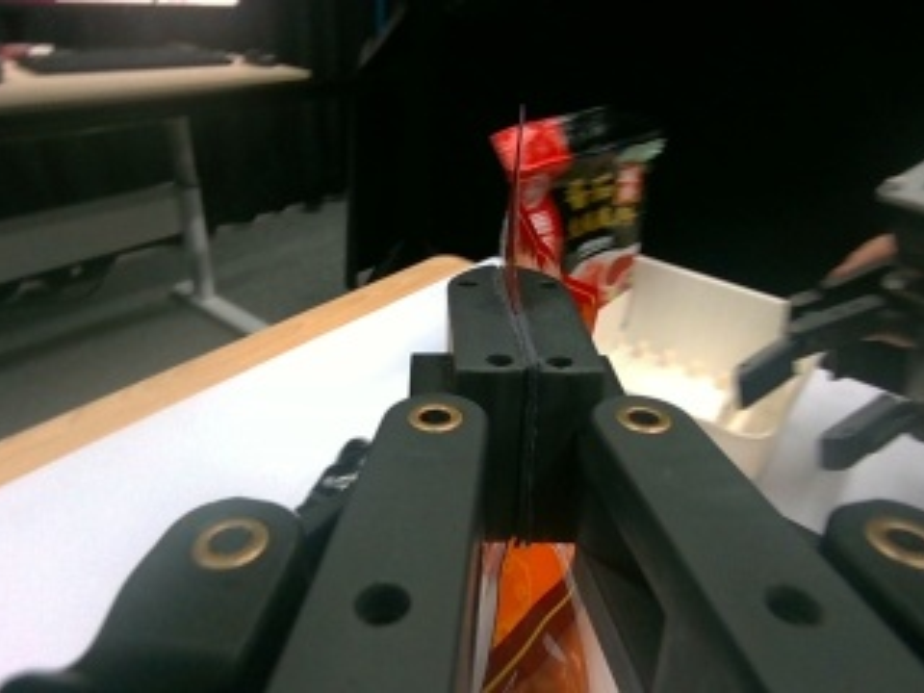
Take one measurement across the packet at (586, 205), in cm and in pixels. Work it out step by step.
Real span ≈ 15.8 cm
Endpoints: (573, 114), (601, 305)
Span in the image = √((601 - 573)² + (305 - 114)²) = 193 px
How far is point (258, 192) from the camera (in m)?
2.531
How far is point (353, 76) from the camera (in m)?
1.472
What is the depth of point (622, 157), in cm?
48.2
